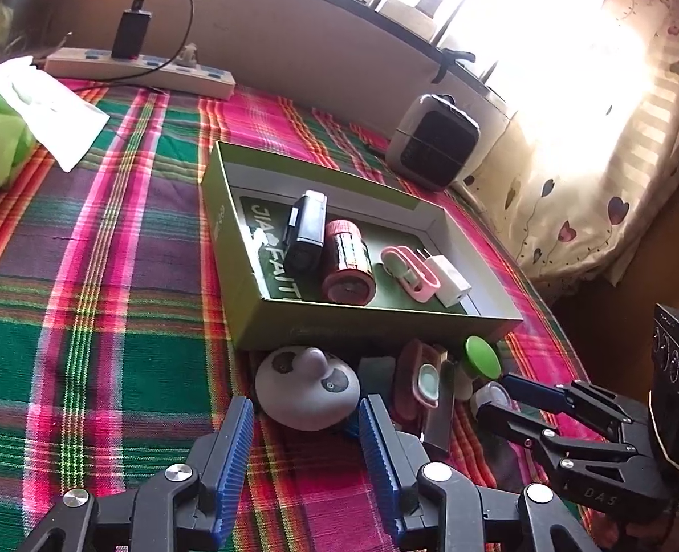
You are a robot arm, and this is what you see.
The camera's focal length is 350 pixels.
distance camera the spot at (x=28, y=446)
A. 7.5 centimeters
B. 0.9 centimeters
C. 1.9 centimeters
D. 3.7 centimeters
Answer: A
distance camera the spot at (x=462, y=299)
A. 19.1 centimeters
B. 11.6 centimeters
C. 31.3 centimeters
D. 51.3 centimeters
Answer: C
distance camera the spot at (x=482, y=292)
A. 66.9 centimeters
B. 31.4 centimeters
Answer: B
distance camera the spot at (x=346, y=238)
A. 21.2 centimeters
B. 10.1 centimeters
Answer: A
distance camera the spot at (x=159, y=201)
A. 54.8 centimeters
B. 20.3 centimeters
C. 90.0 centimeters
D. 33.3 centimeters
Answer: B
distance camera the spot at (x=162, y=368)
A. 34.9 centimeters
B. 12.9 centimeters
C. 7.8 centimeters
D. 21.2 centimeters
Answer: B
